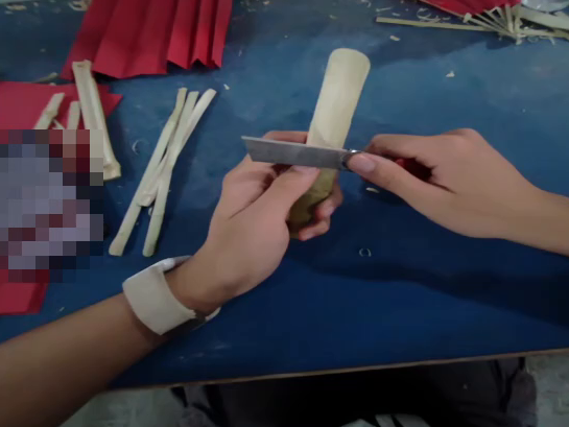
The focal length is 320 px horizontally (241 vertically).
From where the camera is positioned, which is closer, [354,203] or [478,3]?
[354,203]

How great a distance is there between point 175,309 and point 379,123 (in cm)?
25.5

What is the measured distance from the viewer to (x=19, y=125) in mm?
357

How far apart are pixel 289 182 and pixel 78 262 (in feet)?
0.741

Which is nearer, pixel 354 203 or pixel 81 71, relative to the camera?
pixel 354 203

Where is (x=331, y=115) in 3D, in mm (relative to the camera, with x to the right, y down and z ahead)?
(28, -76, 179)

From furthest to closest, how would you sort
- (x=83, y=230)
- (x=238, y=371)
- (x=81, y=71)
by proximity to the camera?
(x=81, y=71) > (x=83, y=230) > (x=238, y=371)

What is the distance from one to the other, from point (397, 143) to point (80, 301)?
29.5 cm

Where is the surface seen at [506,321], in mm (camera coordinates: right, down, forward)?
(162, 101, 241)

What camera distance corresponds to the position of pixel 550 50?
11.41 inches

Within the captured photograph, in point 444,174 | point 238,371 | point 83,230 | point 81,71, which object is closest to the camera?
point 444,174

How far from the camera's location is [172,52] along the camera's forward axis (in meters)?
0.352

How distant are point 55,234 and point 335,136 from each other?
0.883 feet

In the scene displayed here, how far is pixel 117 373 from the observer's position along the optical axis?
0.248 metres

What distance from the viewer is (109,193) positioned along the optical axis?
32.3 centimetres

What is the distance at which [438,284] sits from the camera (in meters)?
0.250

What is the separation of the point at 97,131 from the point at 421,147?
0.316 meters

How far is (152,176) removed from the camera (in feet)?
1.027

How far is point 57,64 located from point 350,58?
408 mm

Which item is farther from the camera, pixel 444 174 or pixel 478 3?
pixel 478 3

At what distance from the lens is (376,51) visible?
0.317 m

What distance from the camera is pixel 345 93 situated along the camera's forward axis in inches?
6.53

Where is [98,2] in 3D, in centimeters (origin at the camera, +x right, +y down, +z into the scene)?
(-23.4, -35.4, 38.1)
